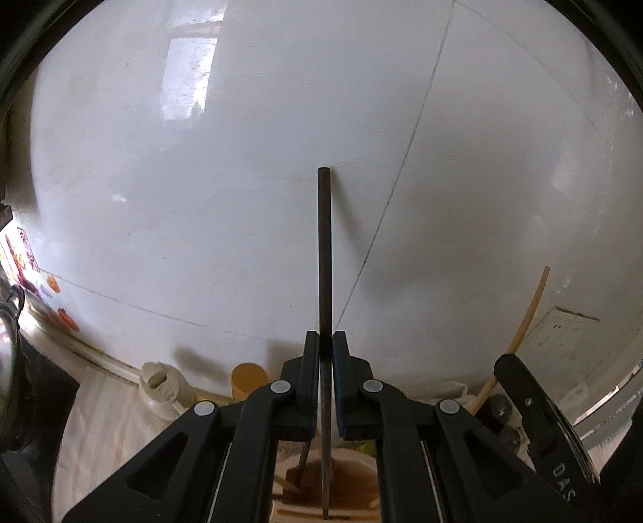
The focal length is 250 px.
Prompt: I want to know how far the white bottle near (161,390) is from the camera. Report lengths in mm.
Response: 197

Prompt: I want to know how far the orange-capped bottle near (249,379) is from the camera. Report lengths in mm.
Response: 181

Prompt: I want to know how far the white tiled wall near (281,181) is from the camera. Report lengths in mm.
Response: 132

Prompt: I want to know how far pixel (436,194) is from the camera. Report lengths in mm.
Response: 135

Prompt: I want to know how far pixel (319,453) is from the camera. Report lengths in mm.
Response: 175

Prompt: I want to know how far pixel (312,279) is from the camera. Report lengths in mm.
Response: 177

